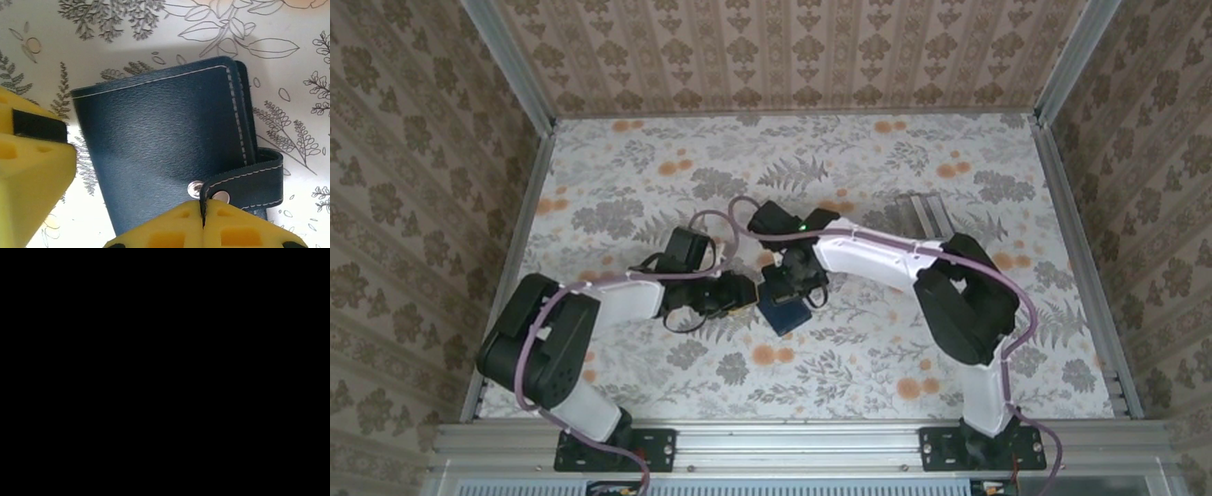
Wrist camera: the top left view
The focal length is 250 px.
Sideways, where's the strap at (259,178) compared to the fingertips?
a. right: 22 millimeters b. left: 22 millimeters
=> a. right: 22 millimeters
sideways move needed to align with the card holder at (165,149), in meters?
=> left: 0.015 meters
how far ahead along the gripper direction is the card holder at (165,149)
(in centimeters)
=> 1.7 centimeters
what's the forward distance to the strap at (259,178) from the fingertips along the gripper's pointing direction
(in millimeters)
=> 10 millimeters
